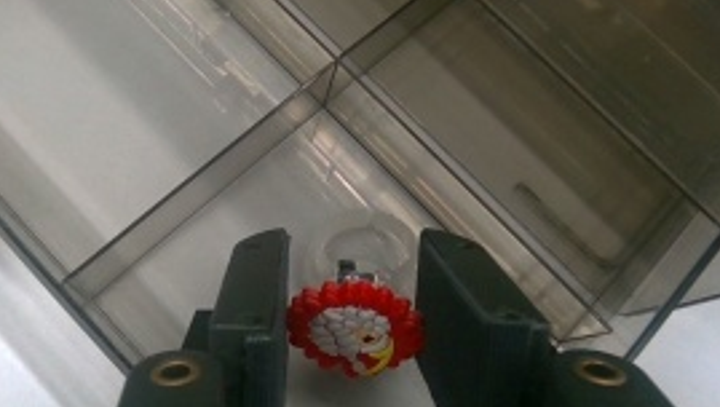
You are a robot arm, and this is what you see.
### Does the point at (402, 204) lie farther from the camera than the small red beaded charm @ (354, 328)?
Yes

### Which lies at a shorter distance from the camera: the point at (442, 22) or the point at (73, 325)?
Looks like the point at (73, 325).

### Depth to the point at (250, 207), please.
121 mm from the camera.

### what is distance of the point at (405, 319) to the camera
Around 84 mm.

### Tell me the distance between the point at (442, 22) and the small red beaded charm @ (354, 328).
I get 89 mm.

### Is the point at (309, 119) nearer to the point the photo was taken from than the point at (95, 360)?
No

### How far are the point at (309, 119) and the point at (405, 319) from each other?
Roughly 62 mm in a straight line.

